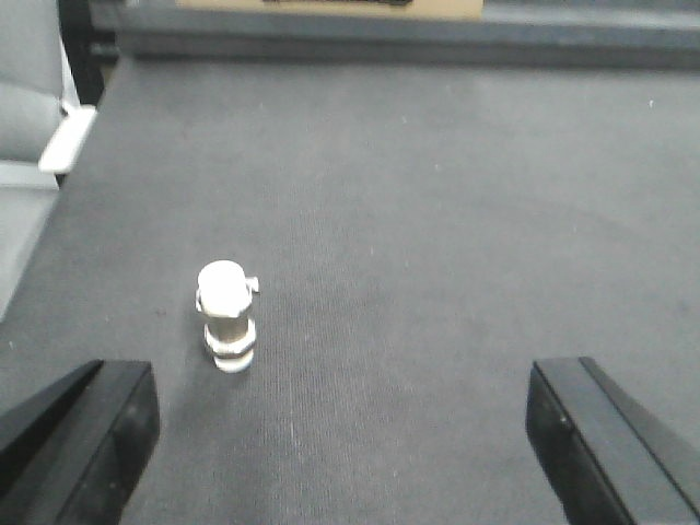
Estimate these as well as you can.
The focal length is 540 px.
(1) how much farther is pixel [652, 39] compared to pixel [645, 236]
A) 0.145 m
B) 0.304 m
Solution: B
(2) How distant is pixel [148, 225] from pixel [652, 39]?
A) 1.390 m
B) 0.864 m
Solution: B
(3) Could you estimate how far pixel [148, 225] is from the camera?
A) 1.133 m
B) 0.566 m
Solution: B
